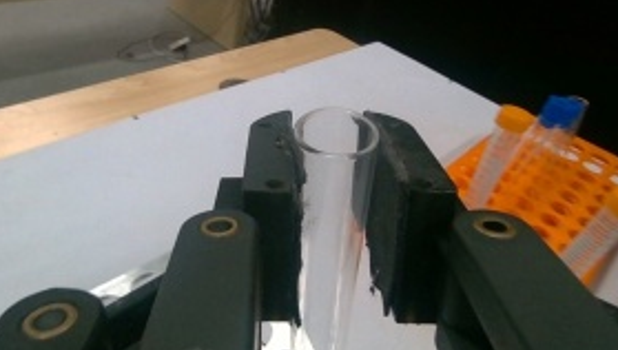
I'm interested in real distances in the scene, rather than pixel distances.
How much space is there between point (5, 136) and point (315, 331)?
1.413 feet

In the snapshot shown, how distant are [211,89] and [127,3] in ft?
6.61

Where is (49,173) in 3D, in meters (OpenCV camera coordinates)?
(-0.207, -0.001, 0.370)

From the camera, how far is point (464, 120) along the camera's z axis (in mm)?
567

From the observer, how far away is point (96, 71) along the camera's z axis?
1.73 meters

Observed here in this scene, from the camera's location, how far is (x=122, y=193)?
37.0 cm

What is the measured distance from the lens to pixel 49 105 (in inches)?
18.51

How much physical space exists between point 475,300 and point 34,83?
1843mm

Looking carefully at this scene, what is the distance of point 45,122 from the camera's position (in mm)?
446

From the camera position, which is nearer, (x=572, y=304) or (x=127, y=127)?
(x=572, y=304)

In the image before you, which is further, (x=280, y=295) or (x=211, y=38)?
(x=211, y=38)

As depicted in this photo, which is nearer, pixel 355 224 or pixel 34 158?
pixel 355 224

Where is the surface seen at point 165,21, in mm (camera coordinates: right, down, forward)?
(-676, -722, 2177)

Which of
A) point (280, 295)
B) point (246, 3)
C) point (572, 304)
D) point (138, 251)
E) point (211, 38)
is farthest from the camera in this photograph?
point (211, 38)

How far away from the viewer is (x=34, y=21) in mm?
1941

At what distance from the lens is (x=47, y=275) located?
302 mm

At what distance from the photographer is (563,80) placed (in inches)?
42.70

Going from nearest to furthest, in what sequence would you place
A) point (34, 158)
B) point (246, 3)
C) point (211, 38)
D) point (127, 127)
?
point (34, 158)
point (127, 127)
point (246, 3)
point (211, 38)

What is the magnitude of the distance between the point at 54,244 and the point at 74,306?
30.0 centimetres

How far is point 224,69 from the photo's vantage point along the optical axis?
595 mm

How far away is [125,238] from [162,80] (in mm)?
262

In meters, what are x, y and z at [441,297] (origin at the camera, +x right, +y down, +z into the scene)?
(0.022, 0.020, 0.083)

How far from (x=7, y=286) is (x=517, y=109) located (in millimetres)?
344
